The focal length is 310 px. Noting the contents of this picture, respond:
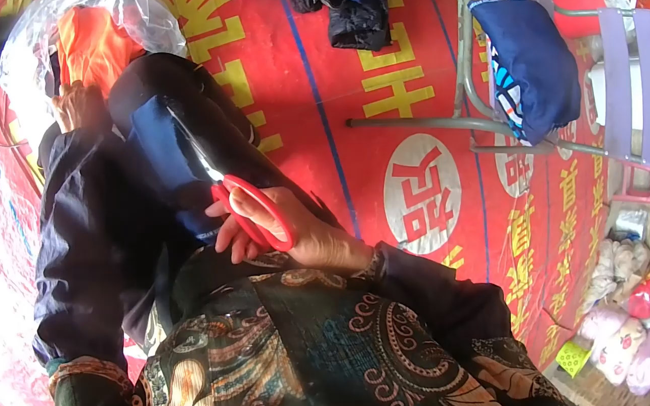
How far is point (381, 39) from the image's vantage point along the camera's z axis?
76.8cm

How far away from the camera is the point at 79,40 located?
464 mm

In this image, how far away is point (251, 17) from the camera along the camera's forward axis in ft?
2.347

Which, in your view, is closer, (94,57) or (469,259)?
(94,57)

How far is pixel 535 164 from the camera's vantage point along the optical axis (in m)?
1.206

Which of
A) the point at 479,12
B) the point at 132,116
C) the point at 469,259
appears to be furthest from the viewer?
the point at 469,259

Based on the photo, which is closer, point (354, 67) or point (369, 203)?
point (354, 67)

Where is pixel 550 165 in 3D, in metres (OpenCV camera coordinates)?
(1.177, -0.161, 1.282)

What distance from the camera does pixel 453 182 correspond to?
1.033m

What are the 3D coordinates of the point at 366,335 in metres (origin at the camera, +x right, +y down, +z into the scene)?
(0.035, 0.104, 0.226)

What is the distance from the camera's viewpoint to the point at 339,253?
12.79 inches

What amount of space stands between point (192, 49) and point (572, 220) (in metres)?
2.101

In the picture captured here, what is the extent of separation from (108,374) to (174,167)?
0.729 ft

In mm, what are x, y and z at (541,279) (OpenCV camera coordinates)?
(1250, 460, 1421)

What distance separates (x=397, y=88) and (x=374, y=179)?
0.967ft

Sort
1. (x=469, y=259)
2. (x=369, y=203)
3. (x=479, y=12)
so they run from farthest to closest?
(x=469, y=259)
(x=369, y=203)
(x=479, y=12)

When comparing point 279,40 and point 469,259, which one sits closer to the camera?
point 279,40

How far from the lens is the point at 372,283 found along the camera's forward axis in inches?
12.85

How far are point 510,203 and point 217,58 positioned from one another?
1.262 m

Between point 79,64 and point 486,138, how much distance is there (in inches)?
50.73

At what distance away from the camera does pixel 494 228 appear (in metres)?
1.172

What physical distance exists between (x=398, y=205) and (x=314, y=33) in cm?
58.2

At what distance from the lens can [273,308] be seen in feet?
0.843
